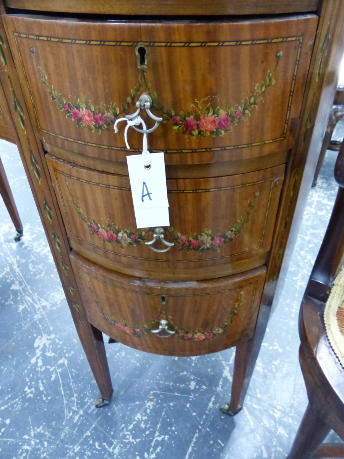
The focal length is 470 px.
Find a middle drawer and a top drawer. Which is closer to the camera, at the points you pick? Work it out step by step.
Middle drawer: at (194, 222), depth ~ 63.5 cm
Top drawer: at (179, 78), depth ~ 52.1 cm
Comparison: 52.1 < 63.5
Answer: top drawer
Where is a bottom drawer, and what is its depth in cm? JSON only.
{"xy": [171, 305], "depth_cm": 73.1}
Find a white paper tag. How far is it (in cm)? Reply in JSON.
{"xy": [148, 191], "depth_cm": 59.6}
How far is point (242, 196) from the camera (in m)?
0.619
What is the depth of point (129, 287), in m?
0.724
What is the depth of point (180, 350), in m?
0.814
